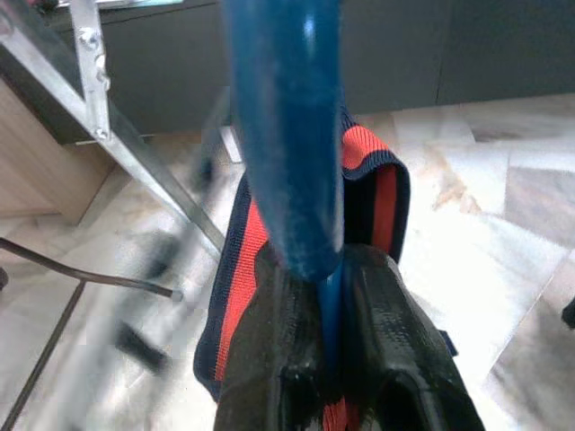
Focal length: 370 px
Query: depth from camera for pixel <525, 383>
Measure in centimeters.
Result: 70.1 cm
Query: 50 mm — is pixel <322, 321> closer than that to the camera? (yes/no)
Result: no
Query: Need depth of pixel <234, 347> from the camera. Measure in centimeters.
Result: 6.5 cm
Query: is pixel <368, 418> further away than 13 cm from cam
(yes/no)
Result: no
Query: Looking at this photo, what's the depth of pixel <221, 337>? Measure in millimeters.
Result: 112 mm
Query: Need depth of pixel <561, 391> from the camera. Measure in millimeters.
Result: 681 mm
